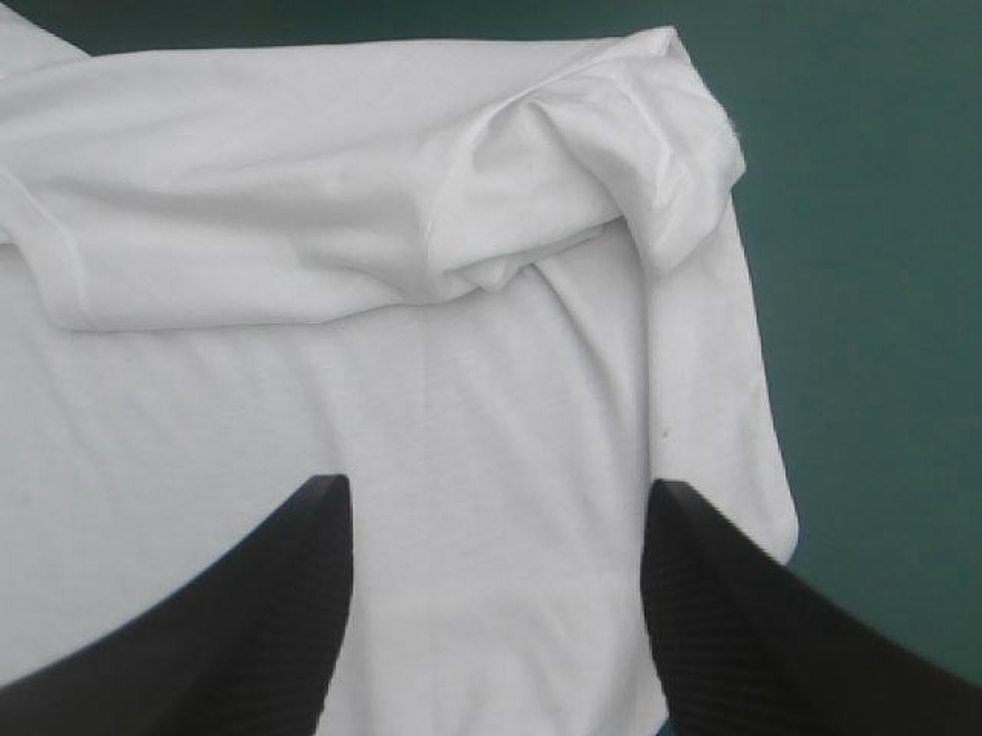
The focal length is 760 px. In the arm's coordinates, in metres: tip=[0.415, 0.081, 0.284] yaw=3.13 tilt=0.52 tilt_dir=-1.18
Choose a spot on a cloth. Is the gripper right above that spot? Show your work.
Cloth: at (438, 272)
Where the gripper would land: (591, 462)
Gap right in the image ~ -0.059 m
Gap up in the image ~ 0.074 m
Image right, in the arm's axes = (cos(yaw), sin(yaw)) = (cos(3.13), sin(3.13)) = (-1.000, 0.012)
Image up, in the arm's axes = (-sin(yaw), cos(yaw)) = (-0.012, -1.000)
Move = gap right * image right + gap up * image up = -0.059 * (-1.000, 0.012) + 0.074 * (-0.012, -1.000) = (0.058, -0.075) m
Target = tip + move = (0.415, 0.081) + (0.058, -0.075) = (0.473, 0.006) m
Distance to move = sqrt(0.058**2 + (-0.075)**2) = 0.095 m
Lined up (within 0.02 m)? 0.095 >= 0.02, so no
